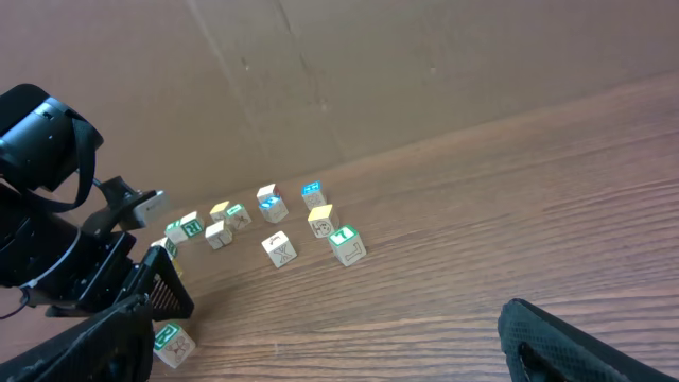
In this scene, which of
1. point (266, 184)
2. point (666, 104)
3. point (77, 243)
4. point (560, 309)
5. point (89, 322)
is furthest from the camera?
point (266, 184)

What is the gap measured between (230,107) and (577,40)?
22.34 inches

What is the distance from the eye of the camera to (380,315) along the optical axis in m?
0.317

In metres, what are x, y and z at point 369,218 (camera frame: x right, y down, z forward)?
(0.045, 0.038, 0.463)

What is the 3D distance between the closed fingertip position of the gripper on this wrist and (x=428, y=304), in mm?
238

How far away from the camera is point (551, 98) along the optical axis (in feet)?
1.755

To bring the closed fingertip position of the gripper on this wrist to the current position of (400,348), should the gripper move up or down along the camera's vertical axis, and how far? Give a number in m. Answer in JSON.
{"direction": "down", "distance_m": 0.096}

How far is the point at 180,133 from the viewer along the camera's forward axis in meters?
0.687

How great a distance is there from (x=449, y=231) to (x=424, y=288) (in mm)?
82

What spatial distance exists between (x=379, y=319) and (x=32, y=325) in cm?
60.2

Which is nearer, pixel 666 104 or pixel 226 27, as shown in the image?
pixel 666 104

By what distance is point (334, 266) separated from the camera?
402 millimetres

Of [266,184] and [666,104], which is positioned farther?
[266,184]

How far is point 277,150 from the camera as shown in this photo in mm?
668

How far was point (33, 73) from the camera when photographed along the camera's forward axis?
674 millimetres

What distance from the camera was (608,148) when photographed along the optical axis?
397 mm

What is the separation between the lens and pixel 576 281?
0.272 m

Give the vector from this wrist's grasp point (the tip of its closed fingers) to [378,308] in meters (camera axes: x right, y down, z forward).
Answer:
(0.040, 0.078, 0.231)

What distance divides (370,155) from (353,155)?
0.105 feet

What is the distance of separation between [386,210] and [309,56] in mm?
292

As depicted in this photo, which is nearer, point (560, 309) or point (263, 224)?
point (560, 309)

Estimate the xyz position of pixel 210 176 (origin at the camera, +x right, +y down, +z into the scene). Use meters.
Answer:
(-0.268, -0.028, 0.732)

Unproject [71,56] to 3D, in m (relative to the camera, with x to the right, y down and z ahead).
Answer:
(-0.498, -0.250, 0.641)

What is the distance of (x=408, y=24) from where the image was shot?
1.701 ft

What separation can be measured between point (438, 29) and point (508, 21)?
9.8 cm

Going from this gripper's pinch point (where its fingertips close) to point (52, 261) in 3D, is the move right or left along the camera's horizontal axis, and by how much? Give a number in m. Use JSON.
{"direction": "left", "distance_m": 0.221}

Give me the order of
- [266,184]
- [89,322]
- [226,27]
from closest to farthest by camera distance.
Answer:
[89,322] < [226,27] < [266,184]
